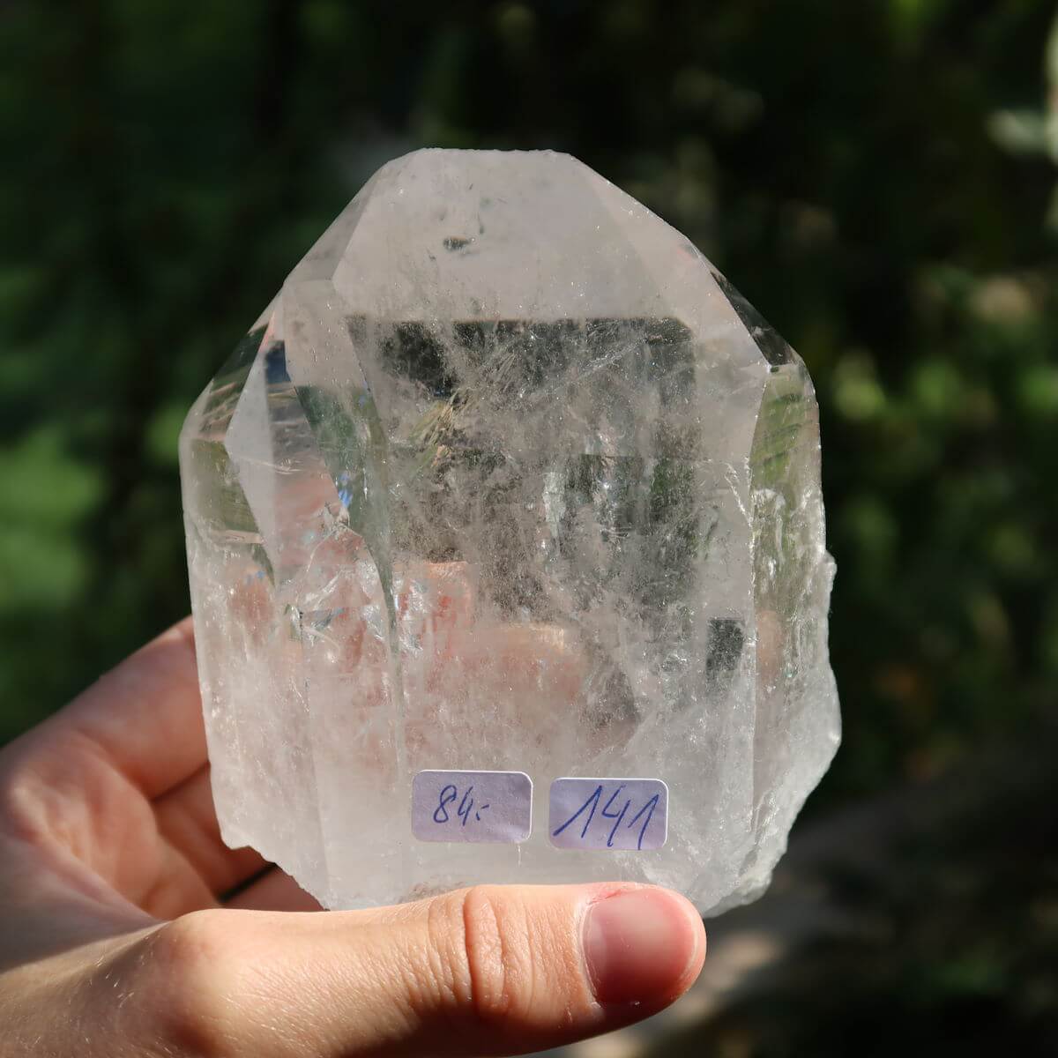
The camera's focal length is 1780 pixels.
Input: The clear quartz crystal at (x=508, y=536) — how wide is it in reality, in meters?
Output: Around 0.092 meters.
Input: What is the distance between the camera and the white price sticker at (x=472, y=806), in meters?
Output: Around 0.261 meters.
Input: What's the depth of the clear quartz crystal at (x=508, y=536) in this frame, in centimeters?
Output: Around 25.8 centimeters.
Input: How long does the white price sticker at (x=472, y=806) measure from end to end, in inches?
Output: Around 0.7 inches.
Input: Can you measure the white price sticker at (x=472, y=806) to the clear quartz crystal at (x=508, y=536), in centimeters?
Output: Around 4.0 centimeters.
